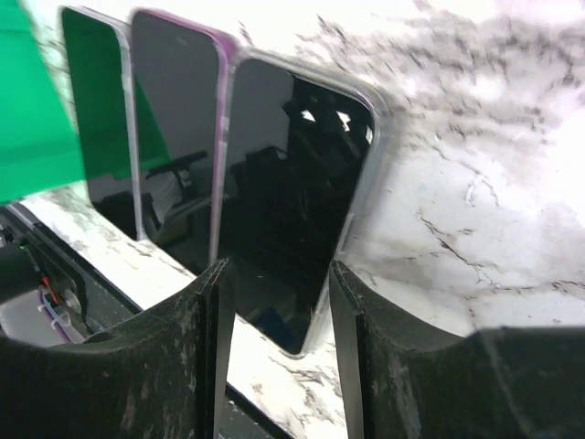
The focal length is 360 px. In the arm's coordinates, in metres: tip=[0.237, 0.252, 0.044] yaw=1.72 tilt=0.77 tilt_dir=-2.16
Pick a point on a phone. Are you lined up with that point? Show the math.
Phone: at (179, 55)
Where the gripper would land if lowered straight down: (311, 249)
Gap right in the picture ~ -0.071 m
Gap up in the picture ~ 0.085 m
Picture right, in the arm's axes = (cos(yaw), sin(yaw)) = (cos(1.72), sin(1.72)) = (-0.149, 0.989)
Picture up, in the arm's axes = (-sin(yaw), cos(yaw)) = (-0.989, -0.149)
Move = gap right * picture right + gap up * picture up = -0.071 * (-0.149, 0.989) + 0.085 * (-0.989, -0.149) = (-0.073, -0.083) m
Target = tip + move = (0.237, 0.252) + (-0.073, -0.083) = (0.164, 0.169) m
Length of the move = sqrt((-0.073)**2 + (-0.083)**2) = 0.111 m
Lined up (within 0.02 m)? 0.111 >= 0.02, so no
